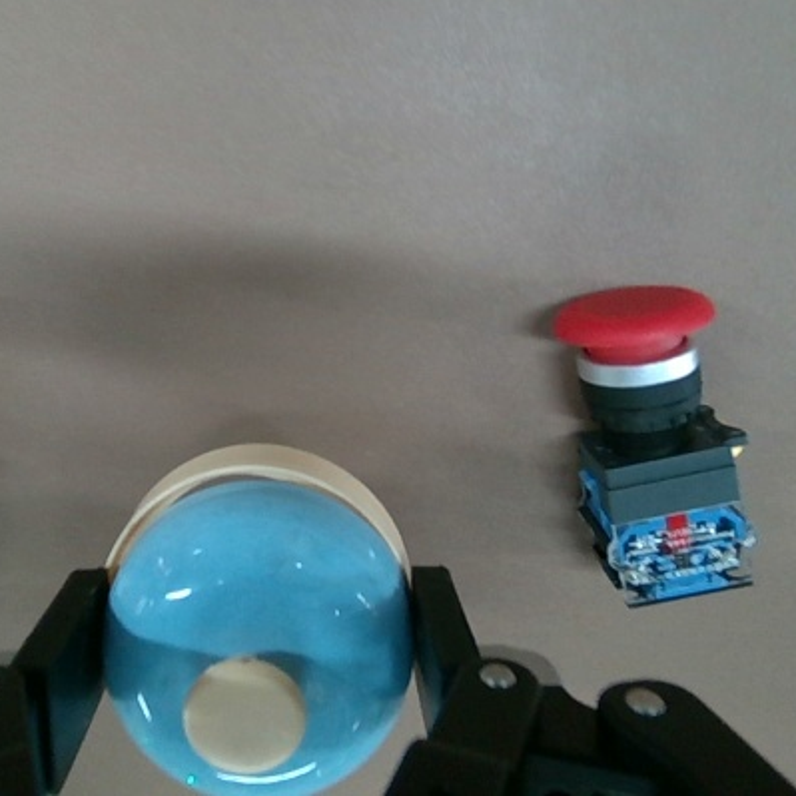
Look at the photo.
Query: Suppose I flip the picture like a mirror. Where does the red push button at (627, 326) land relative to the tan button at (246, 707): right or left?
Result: Left.
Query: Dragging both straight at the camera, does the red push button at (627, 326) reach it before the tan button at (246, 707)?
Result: No.
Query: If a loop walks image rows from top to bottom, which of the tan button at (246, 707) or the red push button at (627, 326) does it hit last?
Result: The tan button.
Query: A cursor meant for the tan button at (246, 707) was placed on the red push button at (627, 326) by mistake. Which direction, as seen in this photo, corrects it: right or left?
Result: Left.
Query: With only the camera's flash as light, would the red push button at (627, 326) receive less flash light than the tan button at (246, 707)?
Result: Yes.
